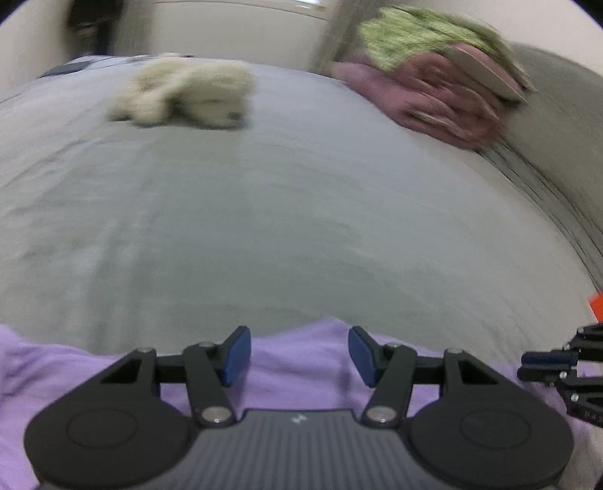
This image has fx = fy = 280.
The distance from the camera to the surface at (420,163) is 538 mm.
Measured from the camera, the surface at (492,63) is 607 mm away.
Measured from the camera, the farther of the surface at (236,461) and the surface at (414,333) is the surface at (414,333).
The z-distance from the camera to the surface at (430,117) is 752 mm.
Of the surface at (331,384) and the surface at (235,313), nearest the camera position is the surface at (331,384).
